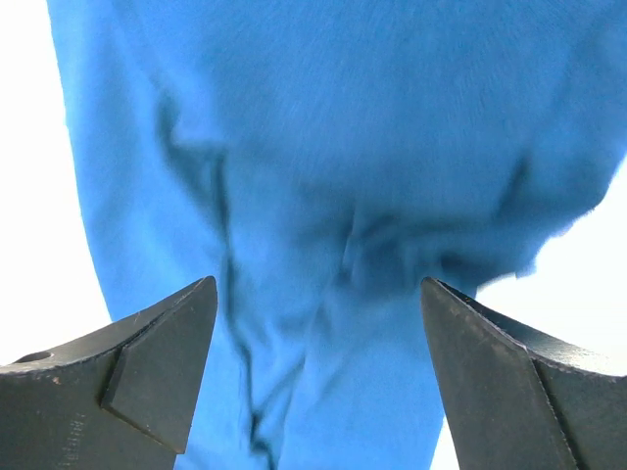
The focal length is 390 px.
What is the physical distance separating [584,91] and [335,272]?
11.2cm

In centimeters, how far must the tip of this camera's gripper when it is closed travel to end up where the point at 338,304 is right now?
3.5

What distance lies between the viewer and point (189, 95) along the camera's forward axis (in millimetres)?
155

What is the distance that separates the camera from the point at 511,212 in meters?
0.137

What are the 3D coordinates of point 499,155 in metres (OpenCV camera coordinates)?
(0.059, -0.029, 0.128)

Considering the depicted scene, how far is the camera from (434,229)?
0.149 m

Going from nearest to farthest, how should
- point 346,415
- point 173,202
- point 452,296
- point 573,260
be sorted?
1. point 452,296
2. point 573,260
3. point 173,202
4. point 346,415

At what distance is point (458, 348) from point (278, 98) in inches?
4.15

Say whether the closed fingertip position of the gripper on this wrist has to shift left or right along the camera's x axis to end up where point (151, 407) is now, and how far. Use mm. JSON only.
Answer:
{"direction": "left", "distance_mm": 40}

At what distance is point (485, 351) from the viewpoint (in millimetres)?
91

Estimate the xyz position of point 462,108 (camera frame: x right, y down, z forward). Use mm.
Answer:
(46, -44, 126)

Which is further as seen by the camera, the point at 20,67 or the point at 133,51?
the point at 20,67

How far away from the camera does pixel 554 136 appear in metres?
0.122

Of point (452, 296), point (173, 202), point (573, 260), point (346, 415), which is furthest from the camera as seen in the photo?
point (346, 415)

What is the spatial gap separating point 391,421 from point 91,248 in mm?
193

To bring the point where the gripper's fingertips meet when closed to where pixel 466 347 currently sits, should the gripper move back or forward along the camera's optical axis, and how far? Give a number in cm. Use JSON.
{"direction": "back", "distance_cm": 4.7}

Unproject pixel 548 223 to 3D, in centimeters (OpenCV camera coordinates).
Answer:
(8.0, -0.6, 13.4)

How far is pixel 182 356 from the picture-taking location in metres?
0.112

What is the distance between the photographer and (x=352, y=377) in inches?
7.98

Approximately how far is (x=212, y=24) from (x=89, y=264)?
6.89 inches

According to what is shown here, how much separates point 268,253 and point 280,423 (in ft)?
0.423

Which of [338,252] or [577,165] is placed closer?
[577,165]

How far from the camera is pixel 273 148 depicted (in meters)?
0.153

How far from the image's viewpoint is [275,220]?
171mm

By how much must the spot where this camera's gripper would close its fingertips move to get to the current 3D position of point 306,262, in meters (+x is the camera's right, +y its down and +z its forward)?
(-0.006, -0.008, 0.028)

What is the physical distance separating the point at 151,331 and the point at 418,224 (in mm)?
102

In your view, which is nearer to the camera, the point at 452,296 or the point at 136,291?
the point at 452,296
